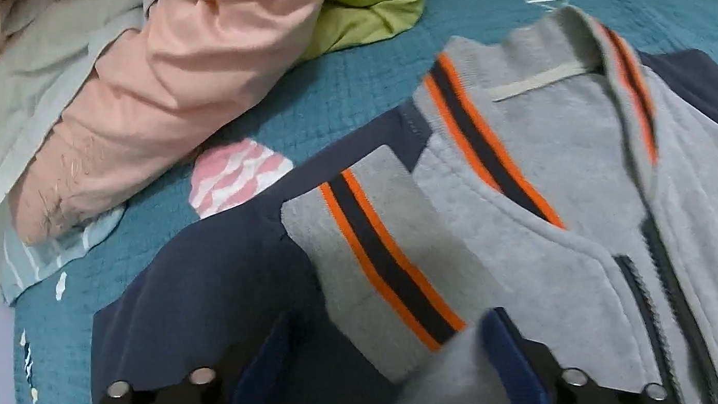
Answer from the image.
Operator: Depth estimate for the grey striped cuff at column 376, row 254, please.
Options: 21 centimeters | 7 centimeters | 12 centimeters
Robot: 12 centimeters
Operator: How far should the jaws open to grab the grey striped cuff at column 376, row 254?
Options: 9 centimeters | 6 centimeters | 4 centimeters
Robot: 6 centimeters
